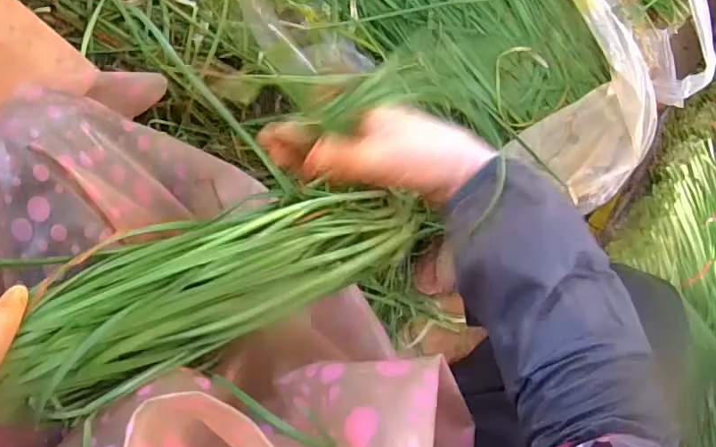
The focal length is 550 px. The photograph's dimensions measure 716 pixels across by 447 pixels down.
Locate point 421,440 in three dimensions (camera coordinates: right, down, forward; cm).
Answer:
(3.3, 9.4, 23.2)

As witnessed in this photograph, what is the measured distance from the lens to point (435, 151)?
34.1cm

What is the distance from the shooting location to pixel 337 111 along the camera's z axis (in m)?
0.35

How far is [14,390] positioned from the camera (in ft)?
0.74

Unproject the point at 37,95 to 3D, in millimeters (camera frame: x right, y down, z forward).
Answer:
(-218, -97, 331)

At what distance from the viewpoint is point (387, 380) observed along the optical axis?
0.26 m

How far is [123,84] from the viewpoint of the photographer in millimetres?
478

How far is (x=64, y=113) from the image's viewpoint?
1.085 ft

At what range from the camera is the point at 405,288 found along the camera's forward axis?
29.04 inches

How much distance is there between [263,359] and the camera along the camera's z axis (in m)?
0.38

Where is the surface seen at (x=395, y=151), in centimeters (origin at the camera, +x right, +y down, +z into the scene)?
(2.4, -4.4, 33.8)

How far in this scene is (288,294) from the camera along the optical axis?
324 millimetres
